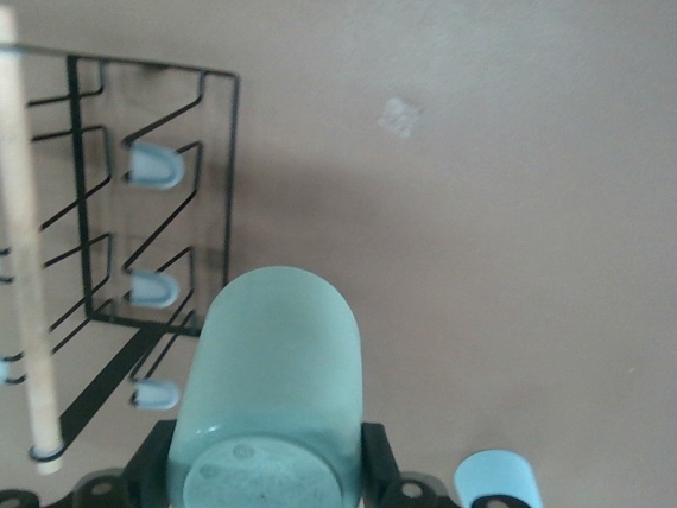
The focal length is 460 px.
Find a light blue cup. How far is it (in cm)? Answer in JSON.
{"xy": [265, 456], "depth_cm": 11.9}
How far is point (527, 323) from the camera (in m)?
0.40
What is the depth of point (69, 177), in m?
0.39
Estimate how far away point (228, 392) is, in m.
0.13
